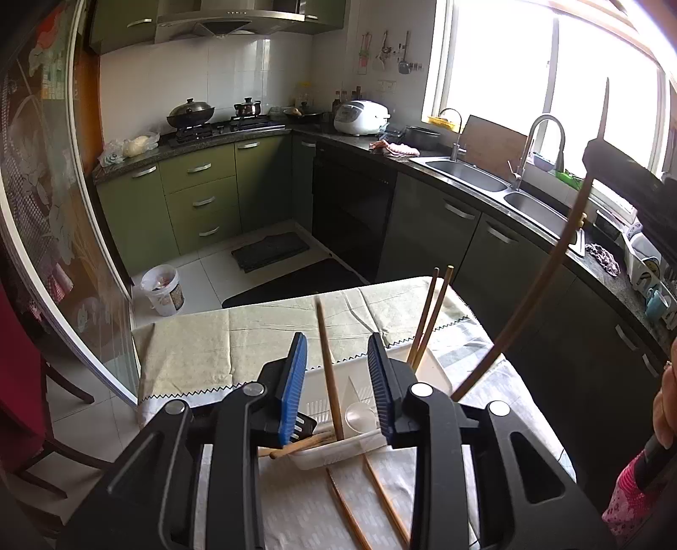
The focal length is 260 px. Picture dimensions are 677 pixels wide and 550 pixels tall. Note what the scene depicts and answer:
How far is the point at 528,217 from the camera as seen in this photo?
2.308 feet

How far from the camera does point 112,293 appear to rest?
967 mm

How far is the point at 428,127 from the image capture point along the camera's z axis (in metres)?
1.323

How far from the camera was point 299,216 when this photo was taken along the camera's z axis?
1830mm

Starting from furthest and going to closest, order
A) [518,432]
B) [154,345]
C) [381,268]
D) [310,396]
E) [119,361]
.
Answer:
[381,268], [119,361], [154,345], [310,396], [518,432]

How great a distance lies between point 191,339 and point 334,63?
2105 millimetres

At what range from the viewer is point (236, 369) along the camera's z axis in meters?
0.347

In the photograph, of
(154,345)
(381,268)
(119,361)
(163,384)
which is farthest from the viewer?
(381,268)

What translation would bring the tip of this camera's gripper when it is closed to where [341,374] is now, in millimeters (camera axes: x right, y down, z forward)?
(4, 46, 77)

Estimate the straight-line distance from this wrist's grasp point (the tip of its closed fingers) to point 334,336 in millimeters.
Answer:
286

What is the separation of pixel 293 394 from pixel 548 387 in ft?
3.687

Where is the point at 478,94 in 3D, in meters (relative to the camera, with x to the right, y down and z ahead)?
(0.824, -1.063, 1.062)

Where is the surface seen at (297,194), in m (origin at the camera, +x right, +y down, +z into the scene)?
(-0.269, -0.573, 1.725)

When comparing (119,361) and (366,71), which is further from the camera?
(366,71)

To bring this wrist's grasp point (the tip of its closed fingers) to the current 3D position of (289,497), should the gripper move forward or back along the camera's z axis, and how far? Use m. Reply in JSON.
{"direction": "forward", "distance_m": 0.089}

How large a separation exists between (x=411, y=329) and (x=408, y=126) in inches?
54.27

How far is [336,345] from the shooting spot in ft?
1.307

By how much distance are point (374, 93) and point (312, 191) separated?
0.852m

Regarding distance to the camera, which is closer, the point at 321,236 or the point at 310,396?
the point at 310,396

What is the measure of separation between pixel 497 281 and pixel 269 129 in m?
1.487

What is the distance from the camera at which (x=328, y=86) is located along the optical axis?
1.646m

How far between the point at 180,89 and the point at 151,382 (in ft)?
6.332

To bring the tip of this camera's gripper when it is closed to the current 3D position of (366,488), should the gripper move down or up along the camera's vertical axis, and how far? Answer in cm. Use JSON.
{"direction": "down", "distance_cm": 21.8}

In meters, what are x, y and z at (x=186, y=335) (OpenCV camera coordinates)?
(-0.252, 0.098, 0.380)

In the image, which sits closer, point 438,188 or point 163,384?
point 163,384

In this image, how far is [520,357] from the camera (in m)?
0.799

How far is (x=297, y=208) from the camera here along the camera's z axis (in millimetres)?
1803
